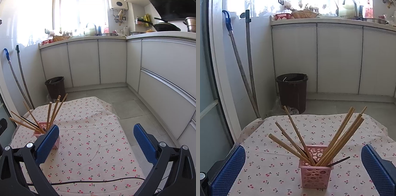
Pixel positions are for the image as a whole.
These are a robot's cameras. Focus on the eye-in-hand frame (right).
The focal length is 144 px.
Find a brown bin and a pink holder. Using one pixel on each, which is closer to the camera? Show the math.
Brown bin: at (292, 92), depth ≈ 108.1 cm
Pink holder: at (316, 173), depth ≈ 30.5 cm
Depths: 30.5 < 108.1
Closer: pink holder
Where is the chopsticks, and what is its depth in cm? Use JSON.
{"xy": [347, 136], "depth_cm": 29.5}
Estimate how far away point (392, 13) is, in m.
1.265
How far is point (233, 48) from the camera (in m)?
0.564
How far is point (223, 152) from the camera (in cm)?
45.2
